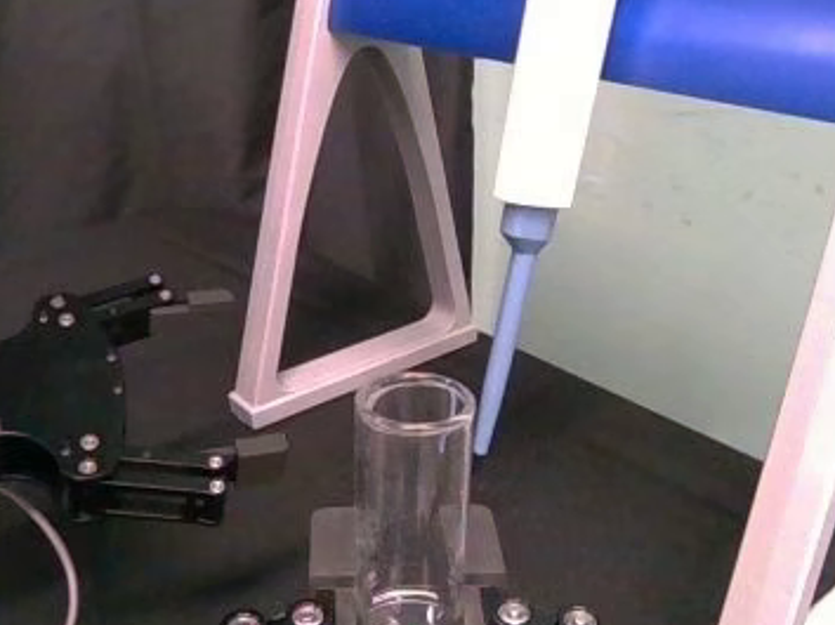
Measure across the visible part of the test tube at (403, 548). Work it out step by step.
True span ≈ 1.6 cm
Opposite edges: (357, 548), (463, 548)
Span in pixels = 463 − 357 = 106 px
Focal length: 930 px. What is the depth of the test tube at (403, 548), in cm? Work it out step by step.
Depth = focal length × true span ÷ span in pixels = 930 × 1.6 ÷ 106 = 14.0 cm
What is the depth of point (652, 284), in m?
0.842
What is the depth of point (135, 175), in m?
0.808
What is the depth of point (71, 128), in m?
0.767
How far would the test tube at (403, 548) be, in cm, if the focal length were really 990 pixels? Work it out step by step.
Depth = focal length × true span ÷ span in pixels = 990 × 1.6 ÷ 106 = 14.9 cm
